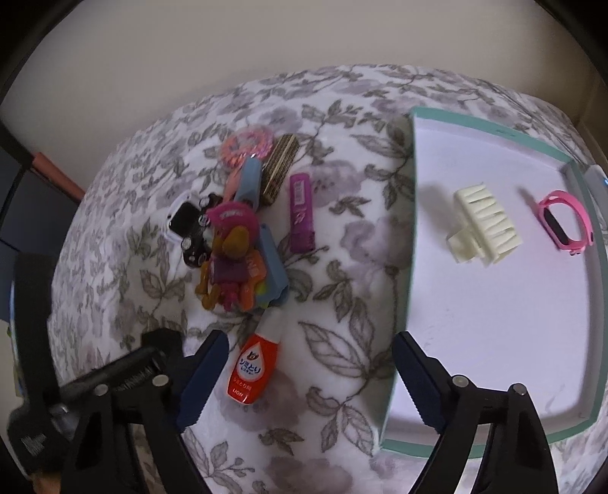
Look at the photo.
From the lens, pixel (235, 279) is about 16.0 cm away.
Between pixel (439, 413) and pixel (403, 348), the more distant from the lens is pixel (403, 348).
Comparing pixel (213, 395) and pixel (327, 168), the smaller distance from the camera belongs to pixel (213, 395).
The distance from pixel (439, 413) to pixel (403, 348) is 4.1 cm.
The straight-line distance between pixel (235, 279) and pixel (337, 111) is 23.6 cm.
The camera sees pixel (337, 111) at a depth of 24.4 cm.
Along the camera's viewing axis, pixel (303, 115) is 25.4 cm out.
